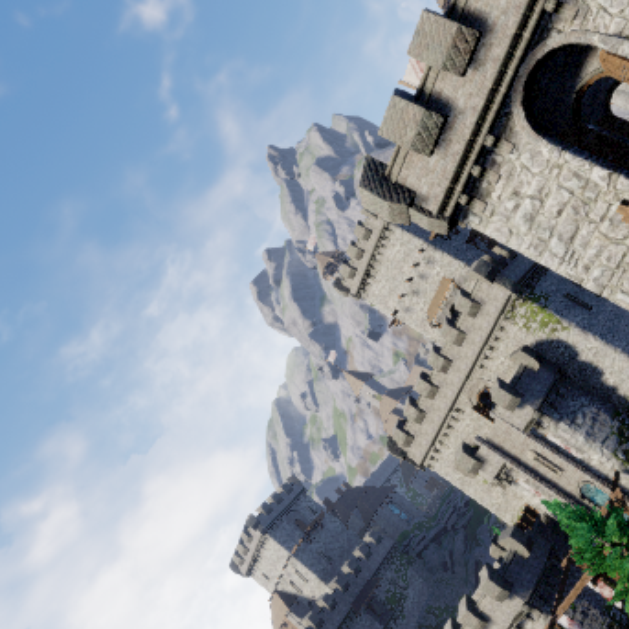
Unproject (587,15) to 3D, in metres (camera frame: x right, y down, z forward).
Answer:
(7.45, -8.06, 14.29)

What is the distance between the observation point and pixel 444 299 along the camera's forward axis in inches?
2373

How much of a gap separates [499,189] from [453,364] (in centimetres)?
3470

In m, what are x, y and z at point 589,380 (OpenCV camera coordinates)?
(21.52, 4.83, 44.65)

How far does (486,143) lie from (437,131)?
153 centimetres

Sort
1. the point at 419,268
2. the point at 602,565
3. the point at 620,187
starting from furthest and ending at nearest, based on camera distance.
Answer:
the point at 419,268 → the point at 602,565 → the point at 620,187

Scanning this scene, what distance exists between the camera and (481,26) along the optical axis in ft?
50.7

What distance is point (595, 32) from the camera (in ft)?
46.9

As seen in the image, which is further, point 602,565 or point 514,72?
point 602,565

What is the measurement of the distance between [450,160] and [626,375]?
33309 mm

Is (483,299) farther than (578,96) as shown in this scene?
Yes

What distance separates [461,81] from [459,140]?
1727 millimetres

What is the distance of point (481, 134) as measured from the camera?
16603mm

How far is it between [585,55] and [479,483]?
44440mm

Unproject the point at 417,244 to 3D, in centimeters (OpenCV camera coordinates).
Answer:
(1134, -766, 6081)

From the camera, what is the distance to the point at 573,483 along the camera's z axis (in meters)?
44.7

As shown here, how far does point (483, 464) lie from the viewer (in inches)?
1891

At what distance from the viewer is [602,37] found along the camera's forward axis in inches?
558

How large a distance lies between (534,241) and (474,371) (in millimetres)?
33916

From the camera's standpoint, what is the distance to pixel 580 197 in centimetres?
1605

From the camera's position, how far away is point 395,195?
18436 millimetres

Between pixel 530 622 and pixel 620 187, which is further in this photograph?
pixel 530 622

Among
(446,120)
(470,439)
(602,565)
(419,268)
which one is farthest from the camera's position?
(419,268)
